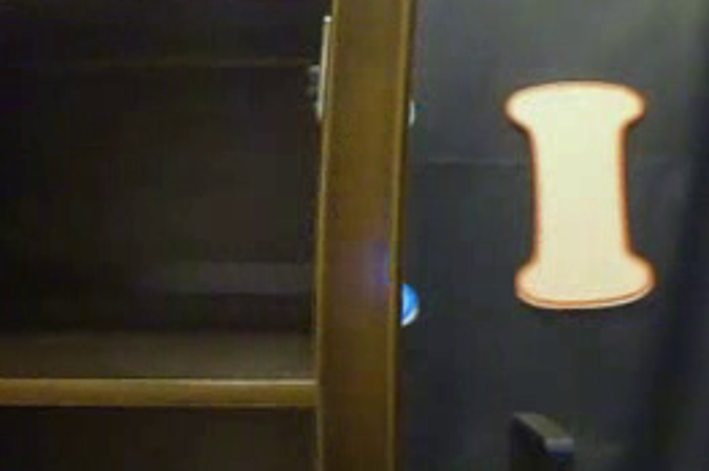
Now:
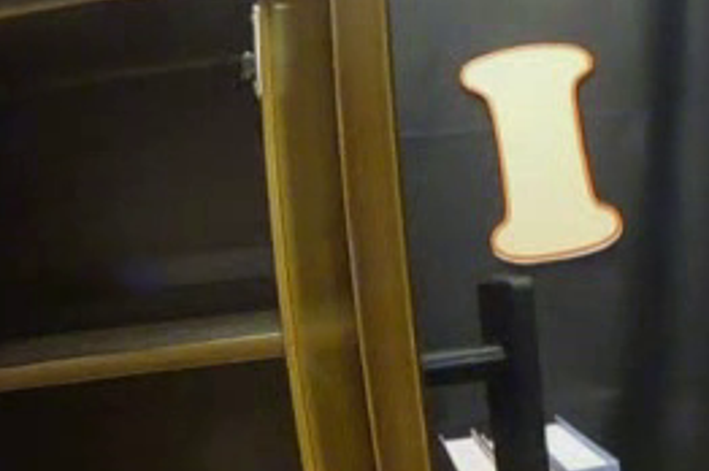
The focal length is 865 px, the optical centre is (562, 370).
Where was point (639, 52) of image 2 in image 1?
[693, 103]
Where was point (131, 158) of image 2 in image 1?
[159, 155]
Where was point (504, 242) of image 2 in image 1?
[530, 284]
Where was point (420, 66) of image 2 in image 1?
[466, 90]
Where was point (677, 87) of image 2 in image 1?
out of view
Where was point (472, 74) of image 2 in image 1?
[518, 105]
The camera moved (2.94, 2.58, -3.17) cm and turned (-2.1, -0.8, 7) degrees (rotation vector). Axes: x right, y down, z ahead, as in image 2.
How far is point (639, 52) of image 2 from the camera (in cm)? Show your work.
Same point in image 1: (693, 103)
Lens distortion: too large to triangulate
Estimated depth ≈ 110.9 cm
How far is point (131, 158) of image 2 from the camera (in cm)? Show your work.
Same point in image 1: (159, 155)
Lens distortion: too large to triangulate
Estimated depth ≈ 64.1 cm
